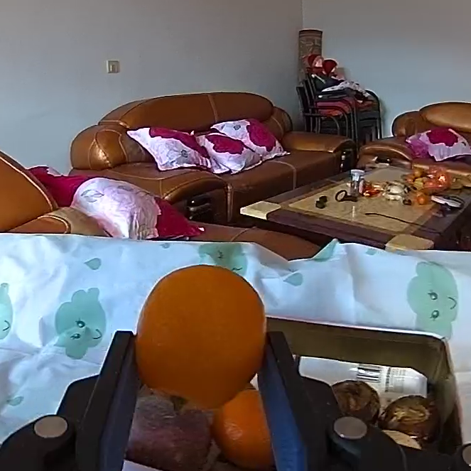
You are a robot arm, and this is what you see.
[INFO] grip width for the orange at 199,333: 33 mm
